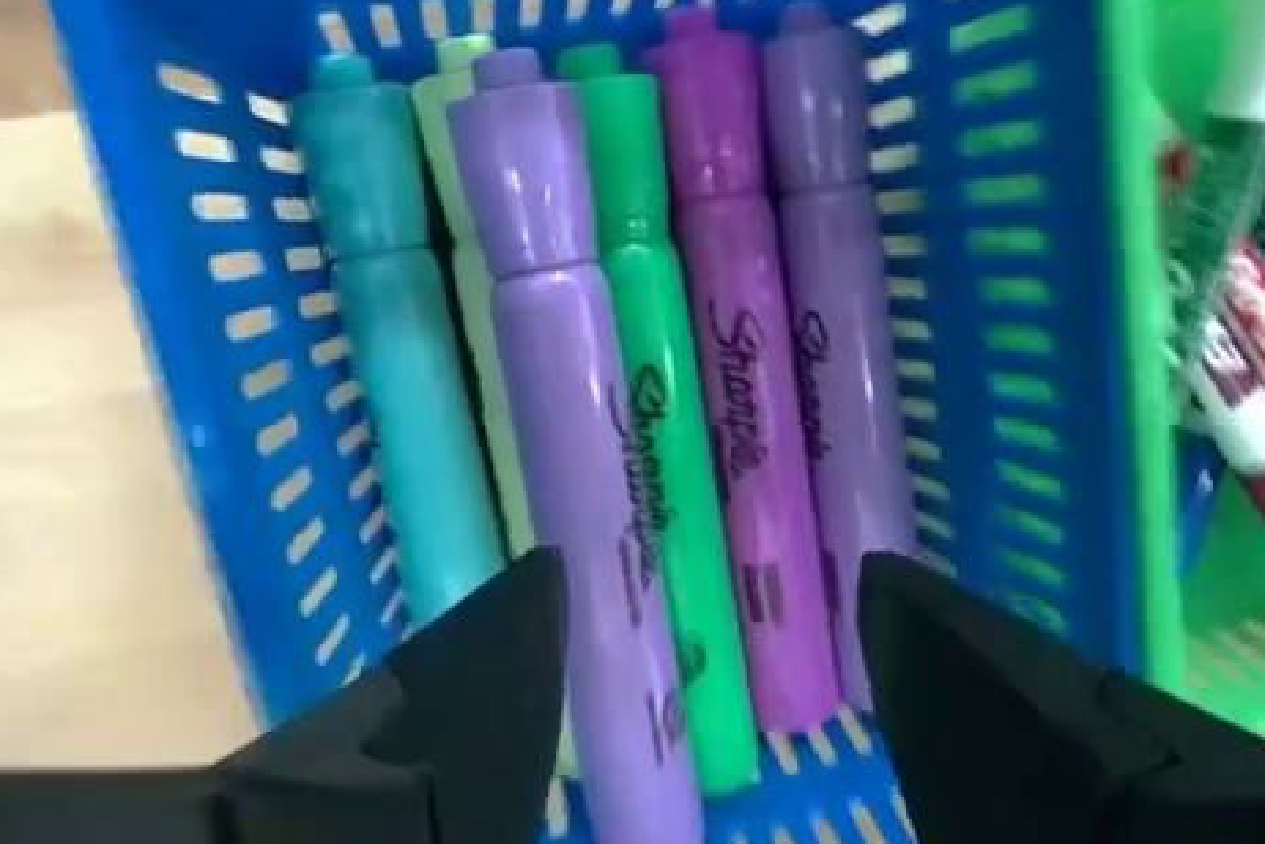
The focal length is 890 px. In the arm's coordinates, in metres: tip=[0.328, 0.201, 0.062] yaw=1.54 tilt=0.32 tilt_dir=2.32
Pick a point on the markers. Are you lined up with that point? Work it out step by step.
Markers: pixel (672, 437)
Spot straight below the gripper: (665, 536)
Gap right in the image ≈ 0.001 m
Gap up in the image ≈ 0.016 m
Image right, in the arm's axes = (cos(yaw), sin(yaw)) = (cos(1.54), sin(1.54)) = (0.031, 1.000)
Image up, in the arm's axes = (-sin(yaw), cos(yaw)) = (-1.000, 0.031)
Move = gap right · image right + gap up · image up = 0.001 · (0.031, 1.000) + 0.016 · (-1.000, 0.031) = (-0.016, 0.001) m
Goal = tip + move = (0.328, 0.201) + (-0.016, 0.001) = (0.312, 0.202) m
Distance to move = √((-0.016)² + 0.001²) = 0.016 m
Lined up (within 0.02 m)? 0.016 < 0.02, so yes
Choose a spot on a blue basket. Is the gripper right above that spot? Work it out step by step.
Blue basket: pixel (179, 412)
Spot straight below the gripper: (665, 536)
Gap right in the image ≈ -0.061 m
Gap up in the image ≈ 0.024 m
Image right, in the arm's axes = (cos(yaw), sin(yaw)) = (cos(1.54), sin(1.54)) = (0.031, 1.000)
Image up, in the arm's axes = (-sin(yaw), cos(yaw)) = (-1.000, 0.031)
Move = gap right · image right + gap up · image up = -0.061 · (0.031, 1.000) + 0.024 · (-1.000, 0.031) = (-0.026, -0.060) m
Goal = tip + move = (0.328, 0.201) + (-0.026, -0.060) = (0.302, 0.141) m
Distance to move = √((-0.026)² + (-0.060)²) = 0.065 m
Lined up (within 0.02 m)? 0.065 ≥ 0.02, so no
